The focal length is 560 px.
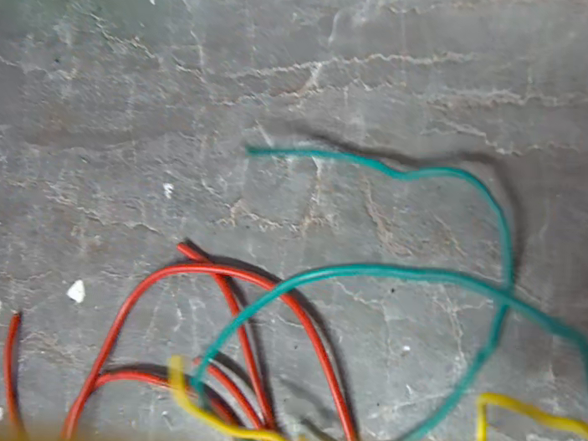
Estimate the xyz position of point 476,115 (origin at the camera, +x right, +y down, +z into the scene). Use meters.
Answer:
(0.062, -0.033, 0.181)

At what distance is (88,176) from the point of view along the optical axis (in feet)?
0.861

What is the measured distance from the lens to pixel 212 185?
0.230 metres

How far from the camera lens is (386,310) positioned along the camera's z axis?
7.47 inches

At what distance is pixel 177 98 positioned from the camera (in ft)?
0.799

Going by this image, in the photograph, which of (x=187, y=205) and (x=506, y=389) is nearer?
(x=506, y=389)

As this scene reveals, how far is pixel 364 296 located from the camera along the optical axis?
0.637 feet

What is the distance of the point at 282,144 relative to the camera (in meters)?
0.217

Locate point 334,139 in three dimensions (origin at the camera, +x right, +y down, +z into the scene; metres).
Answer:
(0.016, -0.028, 0.206)

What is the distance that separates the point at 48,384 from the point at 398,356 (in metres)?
0.157

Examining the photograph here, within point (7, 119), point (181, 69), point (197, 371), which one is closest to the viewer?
point (197, 371)

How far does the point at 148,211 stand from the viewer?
0.802 feet

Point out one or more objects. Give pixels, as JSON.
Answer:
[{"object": "coiled red cable", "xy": [310, 331]}, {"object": "short yellow cable", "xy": [231, 430]}, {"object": "blue-green cable", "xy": [370, 271]}]

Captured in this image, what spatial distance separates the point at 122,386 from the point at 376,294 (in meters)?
0.114

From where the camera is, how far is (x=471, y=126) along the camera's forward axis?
182 mm

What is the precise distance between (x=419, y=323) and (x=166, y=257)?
107mm

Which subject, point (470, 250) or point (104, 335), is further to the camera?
point (104, 335)

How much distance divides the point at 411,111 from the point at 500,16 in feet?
0.138
